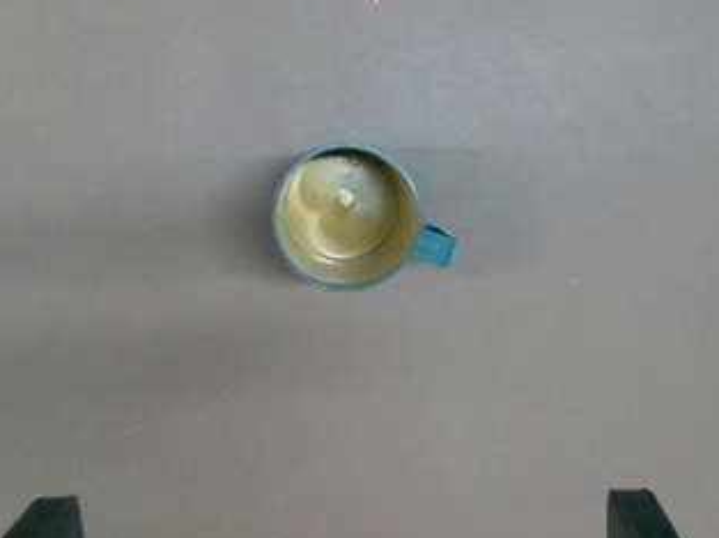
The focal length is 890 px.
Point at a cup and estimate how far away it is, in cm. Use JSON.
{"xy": [348, 217], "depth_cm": 57.8}
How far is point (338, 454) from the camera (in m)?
0.589
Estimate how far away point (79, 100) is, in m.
0.562
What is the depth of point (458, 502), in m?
0.598
